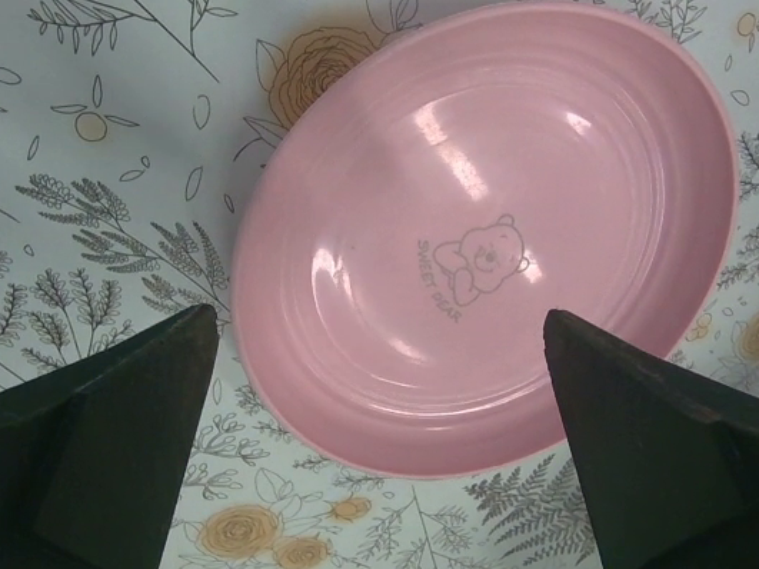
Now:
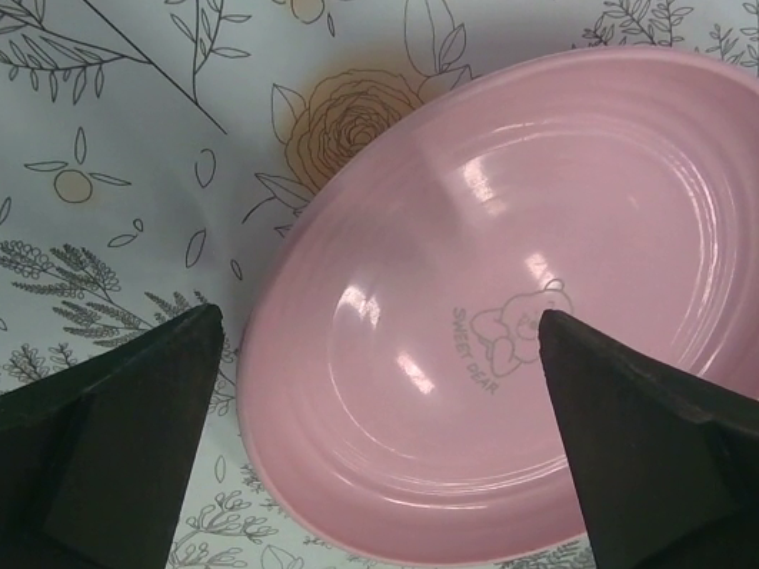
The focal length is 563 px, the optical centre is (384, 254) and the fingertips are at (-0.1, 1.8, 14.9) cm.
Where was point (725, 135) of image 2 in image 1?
[643, 85]
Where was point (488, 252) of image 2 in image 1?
[444, 189]
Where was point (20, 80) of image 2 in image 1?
[49, 35]
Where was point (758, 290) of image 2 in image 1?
[684, 227]
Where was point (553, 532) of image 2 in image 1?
[518, 450]
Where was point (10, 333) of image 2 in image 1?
[36, 258]
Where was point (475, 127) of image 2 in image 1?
[423, 74]
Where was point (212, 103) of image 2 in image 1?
[206, 56]
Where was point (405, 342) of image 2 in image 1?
[376, 271]
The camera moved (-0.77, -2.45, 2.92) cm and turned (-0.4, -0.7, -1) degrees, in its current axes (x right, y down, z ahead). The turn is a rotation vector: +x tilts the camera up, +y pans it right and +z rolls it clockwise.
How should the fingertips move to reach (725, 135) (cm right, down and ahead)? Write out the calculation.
In image 1: (643, 85)
Lens distortion: small
Corrected for the turn = (643, 85) rotated by (0.4, 0.7, 1) degrees = (655, 84)
Parallax in x = 655 - 725 = -70 px
Pixels from centre = 655 - 384 = 271 px
Depth = (focal length × move right - pixels from centre × move ahead) / parallax = (563 × (-0.77) - 271 × 2.92) / (-70) = (-433.51 - 791.32) / (-70) = -1224.83 / (-70) = 17.5 cm
Right of the camera ≈ 10.8 cm
Down from the camera ≈ -3.7 cm
From the fingertips = (right, down, depth) - fingertips = (10.8, -3.7, 17.5) - (-0.1, 1.8, 14.9) = (10.9, -5.5, 2.6) cm
Between the fingers? no
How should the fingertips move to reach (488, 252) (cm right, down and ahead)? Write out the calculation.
In image 1: (444, 189)
Lens distortion: small
Corrected for the turn = (444, 189) rotated by (0.4, 0.7, 1) degrees = (452, 186)
Parallax in y = 186 - 252 = -66 px
Pixels from centre = 186 - 254 = -68 px
Depth = (focal length × move down - pixels from centre × move ahead) / parallax = (563 × (-2.45) - (-68) × 2.92) / (-66) = (-1379.35 - (-198.56)) / (-66) = -1180.79 / (-66) = 17.9 cm
Right of the camera = (x - centre x) × depth / focal length = (488 - 384) × 17.9 / 563 = 3.3 cm
Down from the camera = (y - centre y) × depth / focal length = (252 - 254) × 17.9 / 563 = -0.1 cm
From the fingertips = (right, down, depth) - fingertips = (3.3, -0.1, 17.9) - (-0.1, 1.8, 14.9) = (3.4, -1.9, 3.0) cm
Between the fingers? no
